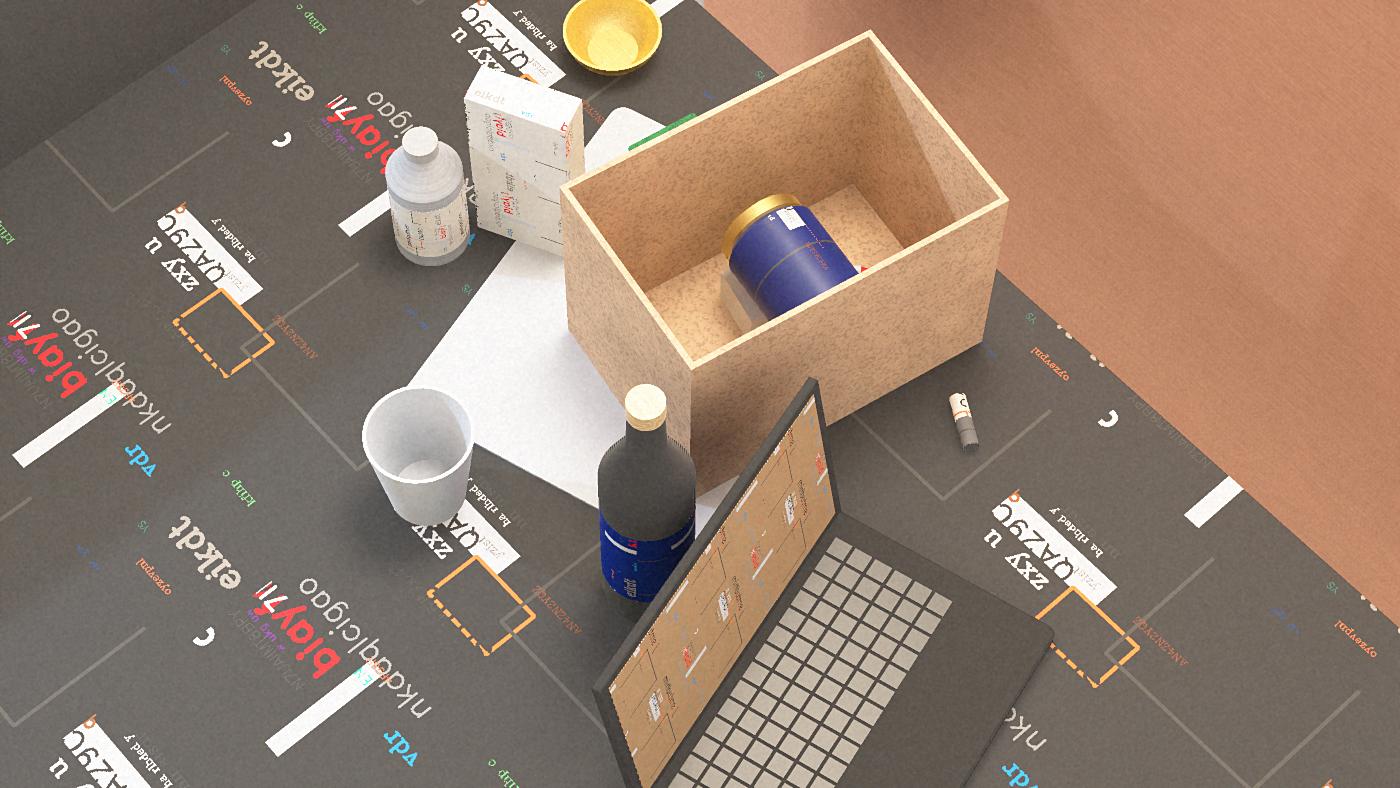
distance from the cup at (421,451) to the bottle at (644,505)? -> 0.3 m
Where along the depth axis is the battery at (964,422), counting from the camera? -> 2.3 m
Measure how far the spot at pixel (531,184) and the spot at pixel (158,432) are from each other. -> 0.4 m
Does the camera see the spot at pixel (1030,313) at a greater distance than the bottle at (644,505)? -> Yes
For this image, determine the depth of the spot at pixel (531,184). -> 2.3 m
